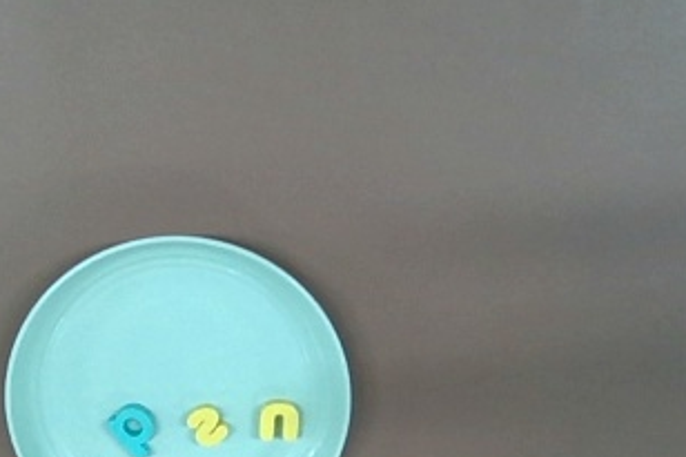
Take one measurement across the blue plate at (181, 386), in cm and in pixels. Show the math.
True size ~ 19.9 cm
Edges: (5, 397), (350, 397)
Size in the image = 350 - 5 = 345 px
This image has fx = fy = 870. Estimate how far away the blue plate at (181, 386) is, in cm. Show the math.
Depth = focal length * true size / size in the image = 870 * 19.9 / 345 = 50.2 cm
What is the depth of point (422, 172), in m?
0.487
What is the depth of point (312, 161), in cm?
48.3
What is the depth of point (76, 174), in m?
0.482
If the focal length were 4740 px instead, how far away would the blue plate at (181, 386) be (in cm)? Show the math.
Depth = focal length * true size / size in the image = 4740 * 19.9 / 345 = 273.4 cm
